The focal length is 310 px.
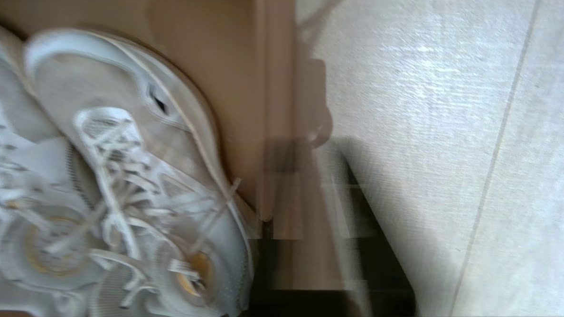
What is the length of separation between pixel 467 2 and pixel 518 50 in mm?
55

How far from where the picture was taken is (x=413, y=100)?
25.5 centimetres

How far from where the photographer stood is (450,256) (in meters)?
0.30

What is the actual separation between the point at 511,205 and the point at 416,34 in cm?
18.0

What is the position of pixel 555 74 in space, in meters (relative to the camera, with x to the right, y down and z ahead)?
(0.211, -0.065, 0.230)

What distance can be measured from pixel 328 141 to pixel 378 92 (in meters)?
0.06

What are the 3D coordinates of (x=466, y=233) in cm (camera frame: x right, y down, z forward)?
(17.8, 7.2, 29.0)

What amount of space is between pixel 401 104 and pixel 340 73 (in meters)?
0.06

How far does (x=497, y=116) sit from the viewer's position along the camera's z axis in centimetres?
24.9

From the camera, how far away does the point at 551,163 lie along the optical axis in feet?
0.84

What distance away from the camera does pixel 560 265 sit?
0.29 metres

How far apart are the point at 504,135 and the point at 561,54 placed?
2.74 inches

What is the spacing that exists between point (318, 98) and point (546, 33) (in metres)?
0.17

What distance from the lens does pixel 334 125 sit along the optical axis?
0.899 ft

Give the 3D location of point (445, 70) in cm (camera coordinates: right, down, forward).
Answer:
(13.2, -7.1, 24.2)

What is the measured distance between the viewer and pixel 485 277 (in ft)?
0.99

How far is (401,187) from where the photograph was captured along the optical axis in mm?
286

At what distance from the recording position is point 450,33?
0.759 feet
